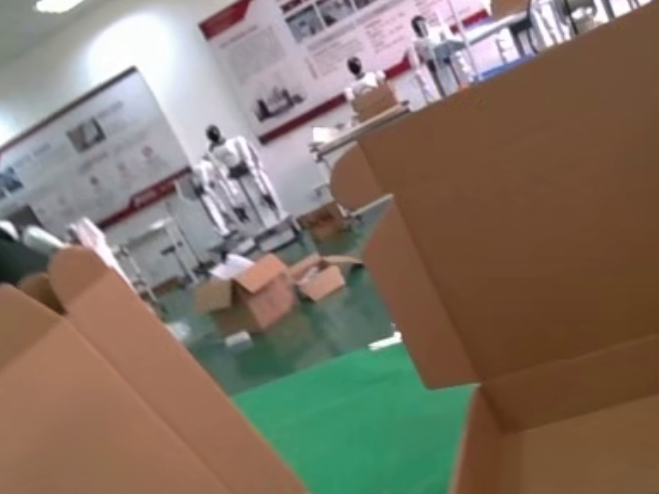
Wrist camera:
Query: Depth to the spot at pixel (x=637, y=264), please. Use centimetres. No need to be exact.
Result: It's 49 cm away.
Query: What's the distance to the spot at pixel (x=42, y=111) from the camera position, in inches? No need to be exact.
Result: 239 in or so.
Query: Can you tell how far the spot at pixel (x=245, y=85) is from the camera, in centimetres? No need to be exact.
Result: The spot at pixel (x=245, y=85) sits about 607 cm away.
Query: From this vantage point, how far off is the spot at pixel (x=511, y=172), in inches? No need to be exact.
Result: Looks like 19 in.
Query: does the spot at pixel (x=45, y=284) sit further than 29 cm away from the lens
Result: yep
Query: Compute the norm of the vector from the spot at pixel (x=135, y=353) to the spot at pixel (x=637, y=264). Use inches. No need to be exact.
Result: Approximately 15 in.
